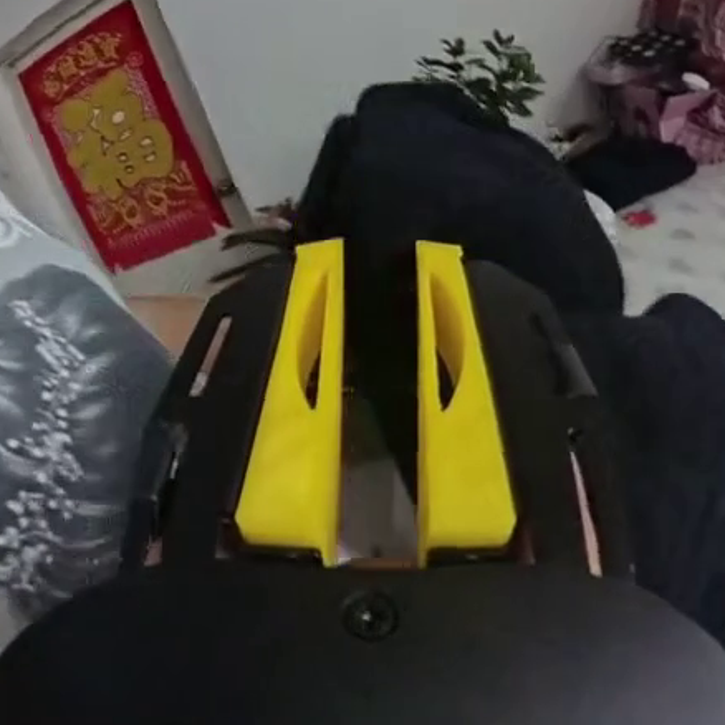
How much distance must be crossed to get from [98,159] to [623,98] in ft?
7.599

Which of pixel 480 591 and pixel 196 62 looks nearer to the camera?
pixel 480 591

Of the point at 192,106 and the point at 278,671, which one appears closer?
the point at 278,671

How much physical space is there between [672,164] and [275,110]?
4.735ft

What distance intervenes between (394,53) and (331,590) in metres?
1.839

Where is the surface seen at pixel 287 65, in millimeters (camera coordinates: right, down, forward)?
(-285, -1110, 1505)

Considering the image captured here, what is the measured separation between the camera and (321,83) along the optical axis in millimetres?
1556

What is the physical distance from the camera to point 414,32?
1419 millimetres

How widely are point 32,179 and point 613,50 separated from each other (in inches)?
107.93

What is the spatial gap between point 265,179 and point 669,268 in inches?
61.09

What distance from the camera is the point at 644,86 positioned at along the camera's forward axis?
121.4cm

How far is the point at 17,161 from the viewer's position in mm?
1774

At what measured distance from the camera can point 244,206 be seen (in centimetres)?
200.3

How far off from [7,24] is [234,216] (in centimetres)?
142.3

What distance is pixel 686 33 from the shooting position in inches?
43.98

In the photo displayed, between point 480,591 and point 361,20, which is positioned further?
point 361,20

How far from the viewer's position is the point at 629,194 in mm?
1127

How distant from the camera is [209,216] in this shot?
81.88 inches

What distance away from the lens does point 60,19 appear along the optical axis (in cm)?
138.9

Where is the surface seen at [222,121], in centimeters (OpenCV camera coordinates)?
(-57.2, -95.4, 165.7)

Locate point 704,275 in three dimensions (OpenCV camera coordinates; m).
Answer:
(0.755, -0.152, 0.862)
